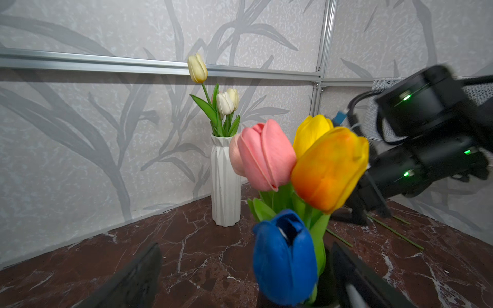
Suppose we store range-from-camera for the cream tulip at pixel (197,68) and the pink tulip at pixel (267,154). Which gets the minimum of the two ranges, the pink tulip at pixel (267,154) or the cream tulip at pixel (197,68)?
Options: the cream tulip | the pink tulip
the pink tulip
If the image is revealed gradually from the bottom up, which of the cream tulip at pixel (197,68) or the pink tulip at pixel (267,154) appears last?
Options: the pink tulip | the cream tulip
the cream tulip
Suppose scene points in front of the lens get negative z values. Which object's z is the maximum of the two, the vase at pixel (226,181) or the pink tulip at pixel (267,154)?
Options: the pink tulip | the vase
the pink tulip
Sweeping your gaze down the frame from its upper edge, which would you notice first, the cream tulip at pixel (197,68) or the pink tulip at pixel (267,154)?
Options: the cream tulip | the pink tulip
the cream tulip
